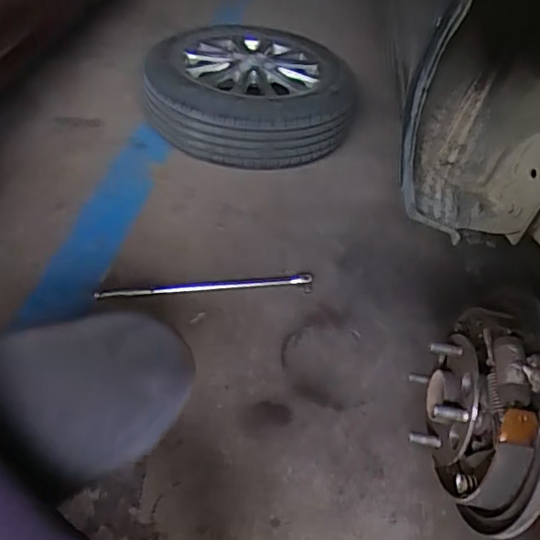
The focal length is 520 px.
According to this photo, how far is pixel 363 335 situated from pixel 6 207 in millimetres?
907

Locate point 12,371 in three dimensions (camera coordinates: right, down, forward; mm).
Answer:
(-223, 87, 453)

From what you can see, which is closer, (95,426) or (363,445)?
(95,426)

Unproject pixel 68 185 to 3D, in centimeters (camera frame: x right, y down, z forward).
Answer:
(-53.7, -22.5, 139.4)

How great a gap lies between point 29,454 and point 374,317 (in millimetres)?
722

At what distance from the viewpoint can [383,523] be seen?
772 millimetres

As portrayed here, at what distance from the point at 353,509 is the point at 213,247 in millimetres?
609

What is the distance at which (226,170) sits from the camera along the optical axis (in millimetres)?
1338

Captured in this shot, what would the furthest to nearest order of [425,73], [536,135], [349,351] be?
[349,351] → [536,135] → [425,73]

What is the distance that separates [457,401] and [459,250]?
0.773 meters

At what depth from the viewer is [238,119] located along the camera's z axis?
128.1cm

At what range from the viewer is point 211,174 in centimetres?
134.3

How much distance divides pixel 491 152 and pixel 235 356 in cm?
54.8

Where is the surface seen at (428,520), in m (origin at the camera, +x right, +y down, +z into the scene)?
(0.235, 0.371, 0.777)

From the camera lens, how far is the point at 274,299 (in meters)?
1.067

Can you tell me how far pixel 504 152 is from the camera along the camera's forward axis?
794mm

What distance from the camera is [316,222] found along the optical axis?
1239 millimetres

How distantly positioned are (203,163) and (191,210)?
0.663 ft

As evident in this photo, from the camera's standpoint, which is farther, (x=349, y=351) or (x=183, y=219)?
(x=183, y=219)

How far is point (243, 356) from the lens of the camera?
960mm

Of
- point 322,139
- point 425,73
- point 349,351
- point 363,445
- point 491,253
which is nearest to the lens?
point 425,73

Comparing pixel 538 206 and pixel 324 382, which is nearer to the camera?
pixel 538 206

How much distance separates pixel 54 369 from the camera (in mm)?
473
